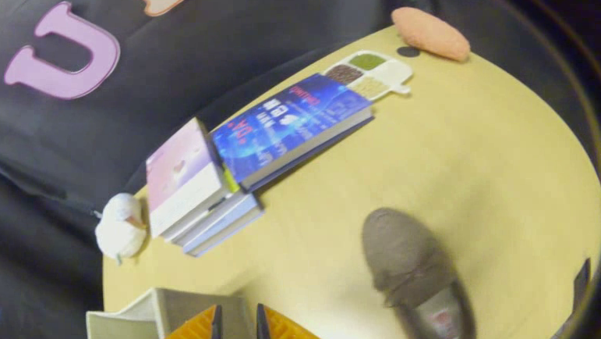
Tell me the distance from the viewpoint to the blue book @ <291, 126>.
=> 16.6 inches
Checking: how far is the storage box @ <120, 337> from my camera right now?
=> 9.2 inches
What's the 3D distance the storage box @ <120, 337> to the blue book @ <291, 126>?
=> 19.0 inches
